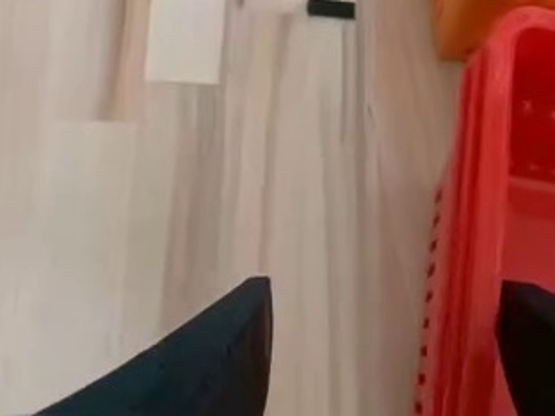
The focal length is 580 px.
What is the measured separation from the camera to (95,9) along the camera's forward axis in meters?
0.34

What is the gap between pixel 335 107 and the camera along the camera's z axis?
33.8cm

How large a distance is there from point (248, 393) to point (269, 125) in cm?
25.7

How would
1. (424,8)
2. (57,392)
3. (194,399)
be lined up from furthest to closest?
1. (424,8)
2. (57,392)
3. (194,399)

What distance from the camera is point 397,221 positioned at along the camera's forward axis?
12.77 inches

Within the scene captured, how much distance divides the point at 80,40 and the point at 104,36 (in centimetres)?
1.3

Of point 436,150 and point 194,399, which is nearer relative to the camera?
point 194,399

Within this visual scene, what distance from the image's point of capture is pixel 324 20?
35.1 cm

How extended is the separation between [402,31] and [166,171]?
0.17 m

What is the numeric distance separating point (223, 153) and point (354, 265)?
0.316 ft

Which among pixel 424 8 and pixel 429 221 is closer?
pixel 429 221

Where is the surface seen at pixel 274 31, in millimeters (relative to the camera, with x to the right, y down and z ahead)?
(-1, -107, 346)

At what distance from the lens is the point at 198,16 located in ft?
1.13

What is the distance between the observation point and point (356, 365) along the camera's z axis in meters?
0.30

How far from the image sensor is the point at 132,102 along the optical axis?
0.33m

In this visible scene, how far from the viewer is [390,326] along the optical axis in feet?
1.02

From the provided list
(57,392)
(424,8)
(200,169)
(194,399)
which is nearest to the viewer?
(194,399)

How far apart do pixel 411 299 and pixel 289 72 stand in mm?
150

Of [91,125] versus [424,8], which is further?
[424,8]

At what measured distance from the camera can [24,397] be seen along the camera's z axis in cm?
28.9

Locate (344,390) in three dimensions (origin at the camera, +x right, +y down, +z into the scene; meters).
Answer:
(0.036, 0.096, 0.300)

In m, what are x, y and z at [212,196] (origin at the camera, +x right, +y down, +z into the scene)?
(-0.035, -0.006, 0.319)

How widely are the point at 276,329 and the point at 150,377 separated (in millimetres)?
242
